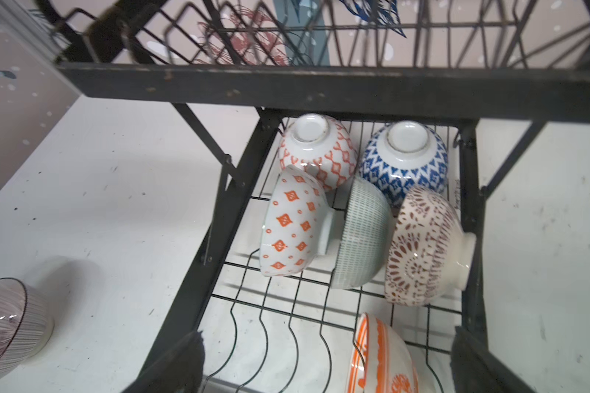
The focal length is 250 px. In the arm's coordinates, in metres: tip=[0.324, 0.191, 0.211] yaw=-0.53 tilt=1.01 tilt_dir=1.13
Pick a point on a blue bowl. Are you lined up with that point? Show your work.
Blue bowl: pixel (404, 160)
Going straight down, the gripper lands at: (353, 355)
Error right in the image ≈ 0.067 m
Error up in the image ≈ 0.175 m
Image right, in the arm's axes = (cos(yaw), sin(yaw)) = (cos(-0.53), sin(-0.53)) = (0.863, -0.506)
Image up, in the arm's axes = (-sin(yaw), cos(yaw)) = (0.506, 0.863)
Move = error right * image right + error up * image up = 0.067 * (0.863, -0.506) + 0.175 * (0.506, 0.863) = (0.146, 0.117) m
Target = tip + move = (0.324, 0.191) + (0.146, 0.117) = (0.470, 0.308) m
Distance to move = sqrt(0.146^2 + 0.117^2) = 0.187 m
Lined up (within 0.02 m)? 0.187 >= 0.02, so no
